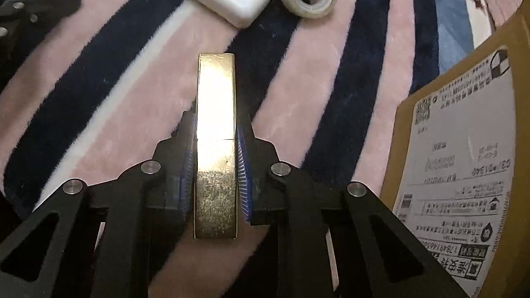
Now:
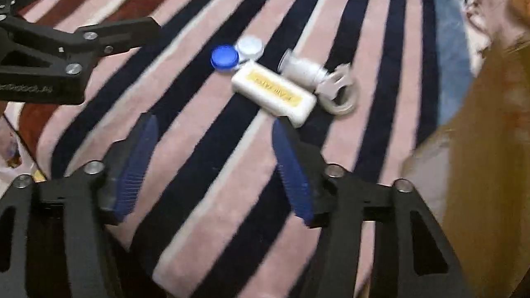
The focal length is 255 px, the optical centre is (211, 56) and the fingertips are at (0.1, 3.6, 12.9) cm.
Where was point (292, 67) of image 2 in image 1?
out of view
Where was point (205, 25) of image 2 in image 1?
out of view
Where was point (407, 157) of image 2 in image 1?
[402, 99]
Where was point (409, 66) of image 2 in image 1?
out of view
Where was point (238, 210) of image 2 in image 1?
[136, 154]
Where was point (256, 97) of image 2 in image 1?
out of view
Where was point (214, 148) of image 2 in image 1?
[109, 52]
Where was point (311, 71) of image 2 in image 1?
out of view
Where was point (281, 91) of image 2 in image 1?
out of view
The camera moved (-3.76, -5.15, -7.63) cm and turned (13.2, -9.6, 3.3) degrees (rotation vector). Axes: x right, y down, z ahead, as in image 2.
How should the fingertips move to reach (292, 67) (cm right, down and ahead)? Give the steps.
Same point in image 1: out of view, so can't triangulate
Estimated depth ~ 25.3 cm
Right of the camera ~ 8.4 cm
Down from the camera ~ 1.2 cm
From the fingertips = (right, down, depth) - fingertips = (8.4, 1.2, 25.3) - (0.1, 3.6, 12.9) = (8.3, -2.4, 12.4) cm
Is that point where the fingertips would close? no
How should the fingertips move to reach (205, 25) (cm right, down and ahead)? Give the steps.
Same point in image 1: out of view, so can't triangulate
Estimated depth ~ 32.9 cm
Right of the camera = (x - centre x) * depth / focal length = (205 - 211) * 32.9 / 255 = -0.8 cm
Down from the camera = (y - centre y) * depth / focal length = (25 - 56) * 32.9 / 255 = -4.0 cm
From the fingertips = (right, down, depth) - fingertips = (-0.8, -4.0, 32.9) - (0.1, 3.6, 12.9) = (-0.9, -7.6, 20.0) cm
Is that point where the fingertips would close? no
